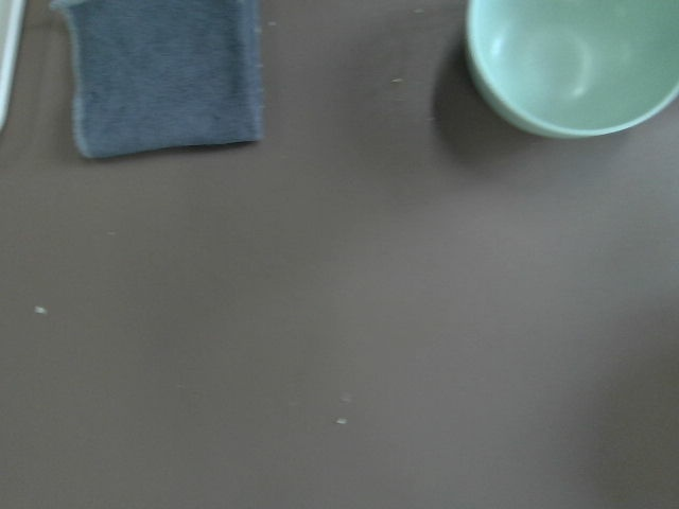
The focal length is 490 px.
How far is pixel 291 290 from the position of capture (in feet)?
1.089

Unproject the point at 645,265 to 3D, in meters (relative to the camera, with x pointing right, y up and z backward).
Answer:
(0.203, -0.008, -0.325)

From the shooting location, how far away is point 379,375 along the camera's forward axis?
0.328 m

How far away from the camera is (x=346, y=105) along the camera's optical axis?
1.102 feet

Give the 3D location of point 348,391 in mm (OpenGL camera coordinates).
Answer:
(5, -93, -328)

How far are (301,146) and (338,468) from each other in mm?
217

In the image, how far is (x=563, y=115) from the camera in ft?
1.071

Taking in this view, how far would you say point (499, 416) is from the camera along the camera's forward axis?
0.324m

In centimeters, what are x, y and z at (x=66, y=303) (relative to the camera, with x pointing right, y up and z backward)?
(-18.8, -3.5, -33.6)

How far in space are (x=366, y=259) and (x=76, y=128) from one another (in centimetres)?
22.0

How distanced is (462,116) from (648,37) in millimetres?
122

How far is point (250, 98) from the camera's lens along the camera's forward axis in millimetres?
333

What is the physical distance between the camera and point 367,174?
33.3 cm

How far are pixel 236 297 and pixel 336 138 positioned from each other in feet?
0.421

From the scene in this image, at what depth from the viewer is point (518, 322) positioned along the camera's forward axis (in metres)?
0.326

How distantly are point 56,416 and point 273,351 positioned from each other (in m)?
0.153

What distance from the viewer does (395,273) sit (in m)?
0.330

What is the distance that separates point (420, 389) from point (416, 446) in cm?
3.8
